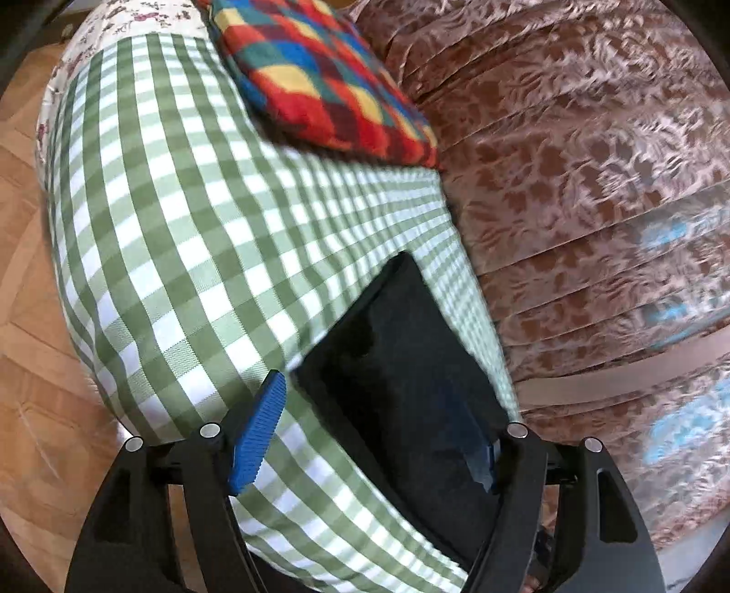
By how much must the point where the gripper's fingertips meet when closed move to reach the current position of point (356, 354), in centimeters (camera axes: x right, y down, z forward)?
(-0.6, -0.1, 5.9)

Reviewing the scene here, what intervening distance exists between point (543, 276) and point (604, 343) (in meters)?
0.221

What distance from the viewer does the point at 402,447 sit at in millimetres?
194

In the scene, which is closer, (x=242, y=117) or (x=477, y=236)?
(x=242, y=117)

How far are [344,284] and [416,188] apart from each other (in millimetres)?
297

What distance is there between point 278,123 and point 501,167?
0.439 metres

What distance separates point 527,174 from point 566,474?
20.32 inches

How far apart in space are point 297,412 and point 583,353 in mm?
636

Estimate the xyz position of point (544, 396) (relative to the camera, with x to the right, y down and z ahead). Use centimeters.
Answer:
(46.2, 23.5, 58.9)

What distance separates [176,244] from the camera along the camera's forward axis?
4.41 inches

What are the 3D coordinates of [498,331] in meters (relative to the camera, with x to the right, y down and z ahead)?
(0.310, 0.061, 0.599)

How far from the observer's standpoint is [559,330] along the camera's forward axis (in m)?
0.498

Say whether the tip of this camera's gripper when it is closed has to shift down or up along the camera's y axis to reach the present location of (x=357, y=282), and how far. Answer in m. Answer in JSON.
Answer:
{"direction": "up", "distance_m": 0.053}

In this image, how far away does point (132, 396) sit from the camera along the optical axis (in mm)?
83

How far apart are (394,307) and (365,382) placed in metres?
0.078

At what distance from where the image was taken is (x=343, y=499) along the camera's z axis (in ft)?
0.482

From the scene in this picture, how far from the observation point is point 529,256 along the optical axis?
1.591ft

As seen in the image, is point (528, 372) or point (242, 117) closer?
point (242, 117)

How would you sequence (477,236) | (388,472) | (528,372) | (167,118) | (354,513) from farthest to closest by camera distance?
(528,372) > (477,236) > (388,472) > (354,513) > (167,118)

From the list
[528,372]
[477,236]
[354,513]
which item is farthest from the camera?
[528,372]

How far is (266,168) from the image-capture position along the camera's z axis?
0.167 meters

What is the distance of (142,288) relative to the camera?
96 millimetres

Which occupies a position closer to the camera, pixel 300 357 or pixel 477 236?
pixel 300 357

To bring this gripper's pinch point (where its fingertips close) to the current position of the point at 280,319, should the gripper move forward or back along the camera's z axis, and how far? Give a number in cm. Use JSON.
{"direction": "forward", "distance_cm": 2.1}

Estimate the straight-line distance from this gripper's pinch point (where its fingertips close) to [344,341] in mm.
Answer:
57

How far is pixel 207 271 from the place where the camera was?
123 millimetres

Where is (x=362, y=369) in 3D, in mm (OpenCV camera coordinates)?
(-2, 44, 189)
